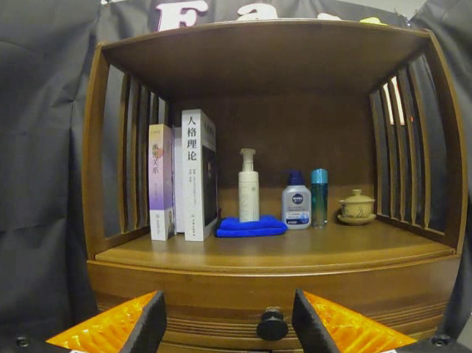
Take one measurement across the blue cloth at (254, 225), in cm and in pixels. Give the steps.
True size ≈ 12.7 cm
Edge pixels: (218, 228), (285, 224)
Size in pixels = sqrt((285 - 218)^2 + (228 - 224)^2) = 67 px
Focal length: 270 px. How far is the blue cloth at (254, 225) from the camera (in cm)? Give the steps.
Depth = focal length * true size / size in pixels = 270 * 12.7 / 67 = 51.2 cm
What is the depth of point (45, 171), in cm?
76.1
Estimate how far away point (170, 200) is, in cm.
49.4
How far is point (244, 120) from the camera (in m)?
0.67
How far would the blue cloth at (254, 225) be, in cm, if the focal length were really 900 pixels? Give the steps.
Depth = focal length * true size / size in pixels = 900 * 12.7 / 67 = 170.6 cm
